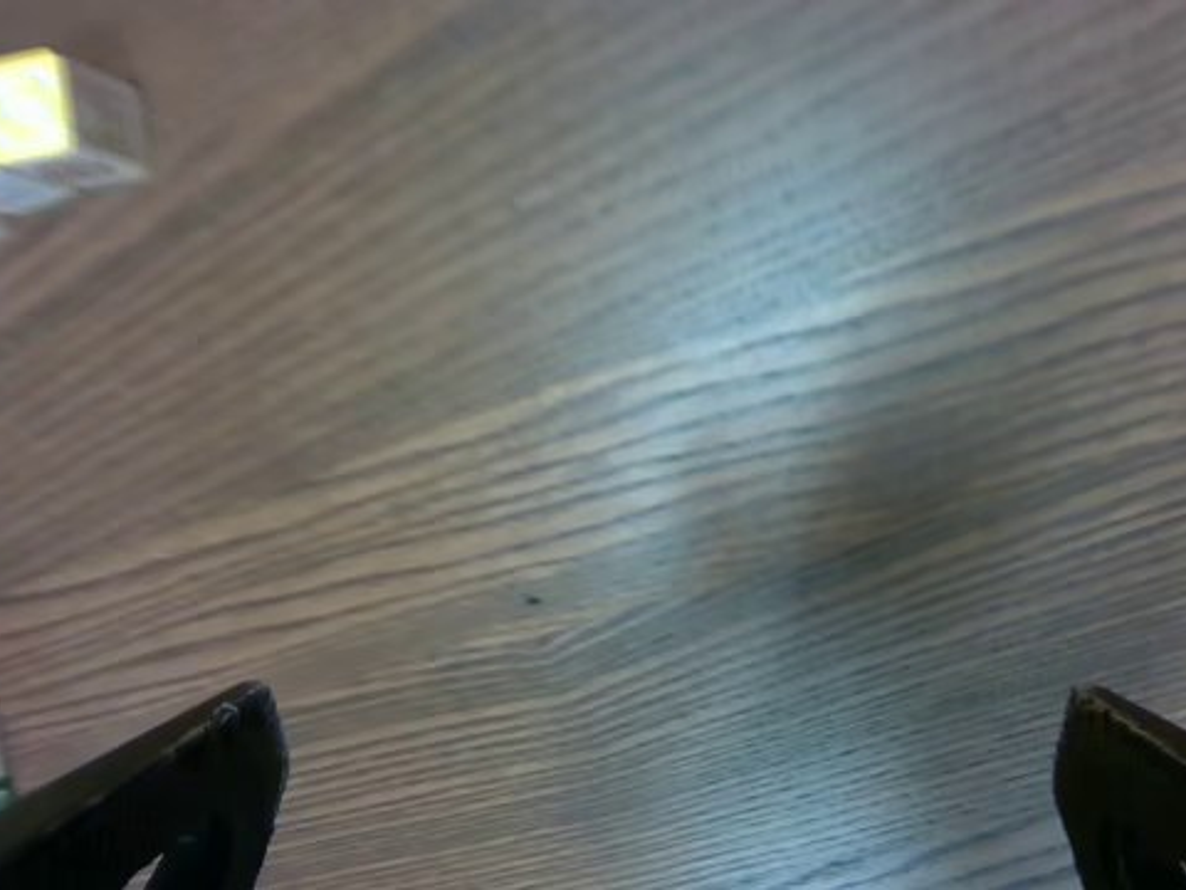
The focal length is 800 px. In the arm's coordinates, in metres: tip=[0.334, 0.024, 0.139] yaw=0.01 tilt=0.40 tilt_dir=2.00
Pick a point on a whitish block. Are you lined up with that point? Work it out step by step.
Whitish block: pixel (65, 112)
Where the gripper would land: (750, 528)
Gap right in the image ≈ -0.205 m
Gap up in the image ≈ 0.124 m
Image right, in the arm's axes = (cos(yaw), sin(yaw)) = (cos(0.01), sin(0.01)) = (1.000, 0.010)
Image up, in the arm's axes = (-sin(yaw), cos(yaw)) = (-0.010, 1.000)
Move = gap right × image right + gap up × image up = -0.205 × (1.000, 0.010) + 0.124 × (-0.010, 1.000) = (-0.206, 0.122) m
Goal = tip + move = (0.334, 0.024) + (-0.206, 0.122) = (0.128, 0.146) m
Length of the move = √((-0.206)² + 0.122²) = 0.239 m
Lined up (within 0.02 m)? 0.239 ≥ 0.02, so no
